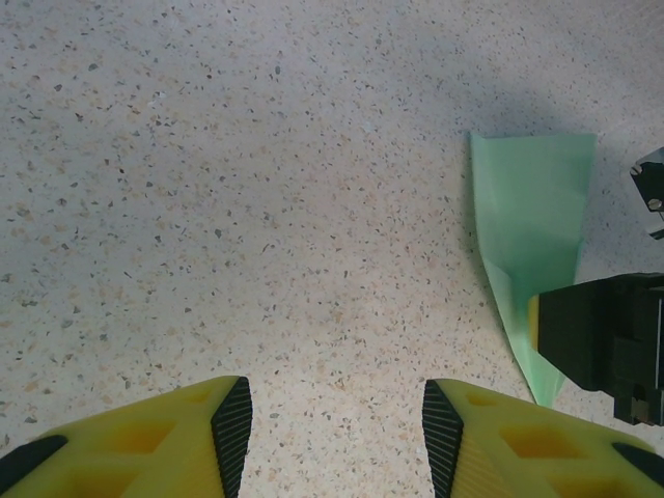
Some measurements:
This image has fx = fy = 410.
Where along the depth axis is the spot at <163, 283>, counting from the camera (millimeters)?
184 mm
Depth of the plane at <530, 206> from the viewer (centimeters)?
31.1 cm
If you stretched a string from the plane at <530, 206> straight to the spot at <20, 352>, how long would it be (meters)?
0.324 m
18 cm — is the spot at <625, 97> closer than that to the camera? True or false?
False
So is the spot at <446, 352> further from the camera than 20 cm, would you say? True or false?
True
